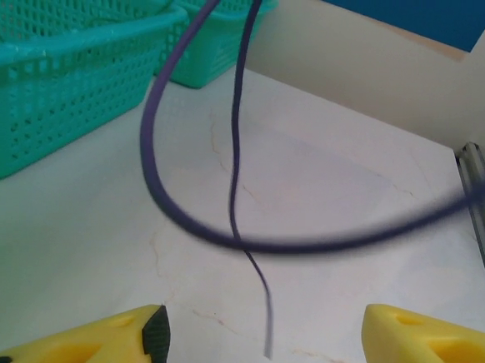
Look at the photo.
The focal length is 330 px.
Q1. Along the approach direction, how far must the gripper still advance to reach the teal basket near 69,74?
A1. 6.9 in ahead.

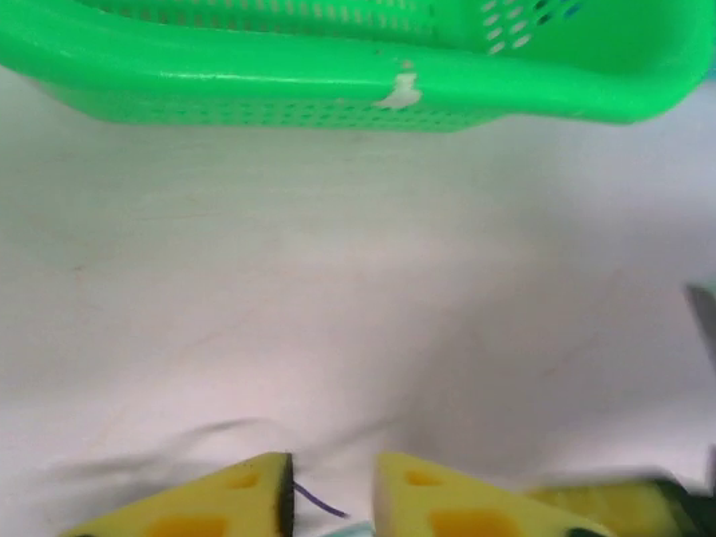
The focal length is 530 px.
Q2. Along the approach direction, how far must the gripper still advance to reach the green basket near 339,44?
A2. 2.2 in ahead.

